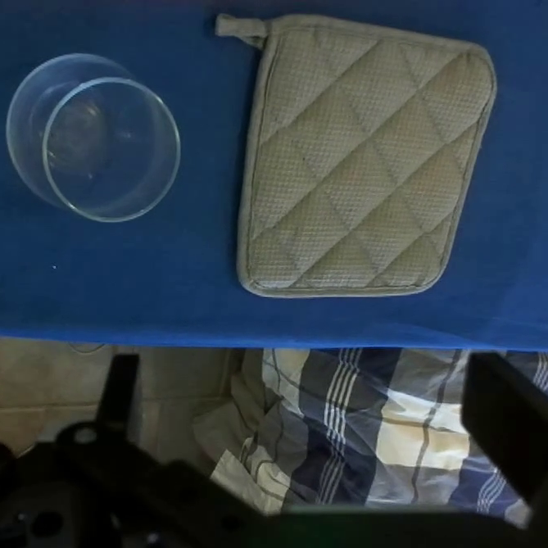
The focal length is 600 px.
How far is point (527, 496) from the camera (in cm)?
13.0
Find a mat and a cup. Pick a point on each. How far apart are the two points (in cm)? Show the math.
Mat: pixel (369, 167), depth ≈ 46.8 cm
Cup: pixel (110, 151), depth ≈ 39.7 cm
Gap in the image plane ≈ 19.3 cm
Depth gap = 46.8 - 39.7 = 7.1 cm
Straight-line distance = sqrt(gap in the image plane^2 + depth gap^2) = sqrt(19.3^2 + 7.1^2) = 20.6 cm
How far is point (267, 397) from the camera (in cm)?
124.6
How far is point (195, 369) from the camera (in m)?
1.60
